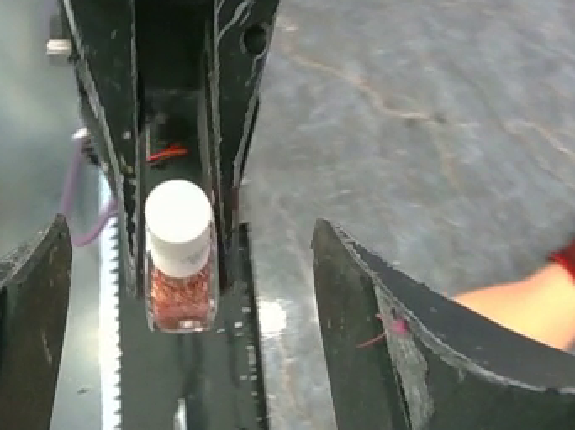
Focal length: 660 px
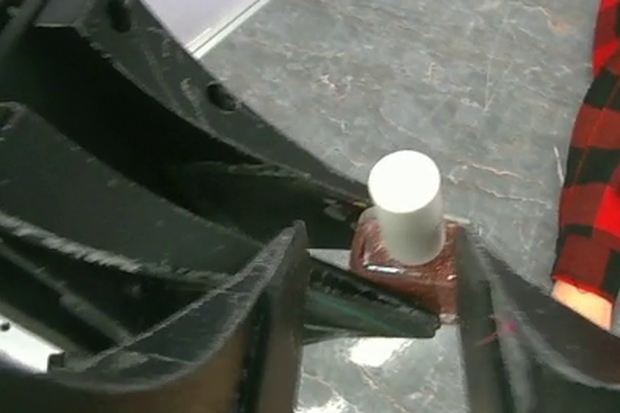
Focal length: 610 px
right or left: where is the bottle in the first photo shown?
left
